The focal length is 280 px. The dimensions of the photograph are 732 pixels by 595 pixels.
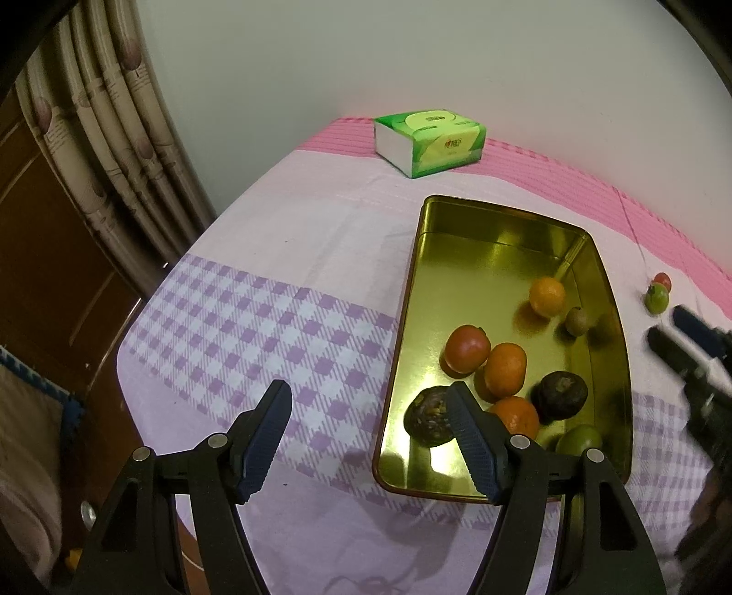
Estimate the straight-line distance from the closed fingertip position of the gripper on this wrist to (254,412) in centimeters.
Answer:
5.8

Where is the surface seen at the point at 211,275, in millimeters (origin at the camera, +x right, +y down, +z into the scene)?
(-165, -35, 266)

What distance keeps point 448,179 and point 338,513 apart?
37.6 centimetres

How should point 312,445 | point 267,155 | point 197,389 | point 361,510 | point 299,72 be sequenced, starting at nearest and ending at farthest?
point 361,510 < point 312,445 < point 197,389 < point 299,72 < point 267,155

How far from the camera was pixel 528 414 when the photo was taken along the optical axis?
0.147m

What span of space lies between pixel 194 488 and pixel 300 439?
0.440ft

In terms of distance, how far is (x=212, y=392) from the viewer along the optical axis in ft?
0.650

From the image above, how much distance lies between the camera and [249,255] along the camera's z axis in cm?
27.5

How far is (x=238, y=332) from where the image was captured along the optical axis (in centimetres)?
22.7

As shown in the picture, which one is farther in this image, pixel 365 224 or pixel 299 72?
pixel 299 72

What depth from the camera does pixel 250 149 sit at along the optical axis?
25.55 inches

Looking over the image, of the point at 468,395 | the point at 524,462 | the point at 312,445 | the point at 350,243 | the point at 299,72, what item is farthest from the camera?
the point at 299,72

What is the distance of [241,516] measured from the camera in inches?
5.75

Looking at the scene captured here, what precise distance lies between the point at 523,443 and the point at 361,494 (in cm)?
12.9

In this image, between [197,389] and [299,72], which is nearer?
[197,389]

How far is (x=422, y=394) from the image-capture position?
17.3 cm

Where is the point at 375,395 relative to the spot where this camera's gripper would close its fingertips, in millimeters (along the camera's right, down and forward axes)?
(6, 26, 62)

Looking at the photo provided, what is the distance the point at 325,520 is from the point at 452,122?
17.57 inches

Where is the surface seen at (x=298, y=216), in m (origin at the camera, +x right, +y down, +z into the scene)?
(-0.078, -0.105, 0.303)

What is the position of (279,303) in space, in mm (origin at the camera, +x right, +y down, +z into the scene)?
(-77, -5, 239)

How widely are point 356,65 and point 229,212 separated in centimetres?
36.7

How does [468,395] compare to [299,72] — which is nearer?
[468,395]

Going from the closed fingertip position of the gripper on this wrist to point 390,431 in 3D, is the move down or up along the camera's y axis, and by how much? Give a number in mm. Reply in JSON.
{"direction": "down", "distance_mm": 48}

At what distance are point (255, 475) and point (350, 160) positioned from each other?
39.9cm

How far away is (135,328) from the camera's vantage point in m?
0.237

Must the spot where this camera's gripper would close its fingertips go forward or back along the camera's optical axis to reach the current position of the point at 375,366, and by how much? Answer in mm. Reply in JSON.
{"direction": "forward", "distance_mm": 73}

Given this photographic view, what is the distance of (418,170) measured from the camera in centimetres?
32.5
